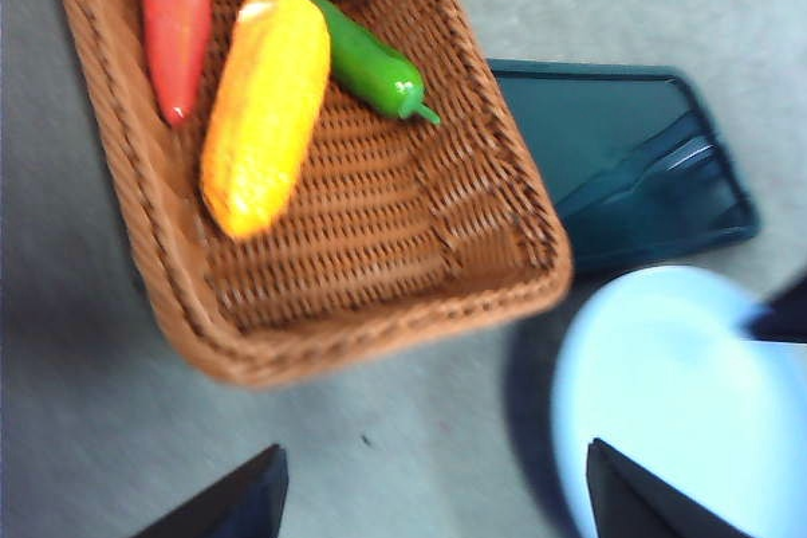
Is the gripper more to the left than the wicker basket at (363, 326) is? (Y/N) N
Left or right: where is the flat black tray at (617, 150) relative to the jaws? Right
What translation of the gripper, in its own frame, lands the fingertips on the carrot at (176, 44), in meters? Left: 0.125 m, then up: 0.088 m, then forward: 0.210 m
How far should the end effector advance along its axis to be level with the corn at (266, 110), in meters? 0.181 m
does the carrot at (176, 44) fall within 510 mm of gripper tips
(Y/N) Y
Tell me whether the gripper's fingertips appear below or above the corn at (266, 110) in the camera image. Below
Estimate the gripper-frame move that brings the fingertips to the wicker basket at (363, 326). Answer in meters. Left: 0.032 m, then down: 0.021 m, then forward: 0.125 m
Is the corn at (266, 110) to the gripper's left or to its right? Left
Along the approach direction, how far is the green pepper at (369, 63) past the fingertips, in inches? 10.0 in
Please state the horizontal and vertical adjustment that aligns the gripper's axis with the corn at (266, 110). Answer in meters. Left: 0.078 m, then up: 0.060 m
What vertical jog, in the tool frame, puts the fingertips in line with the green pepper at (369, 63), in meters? Up: 0.081 m
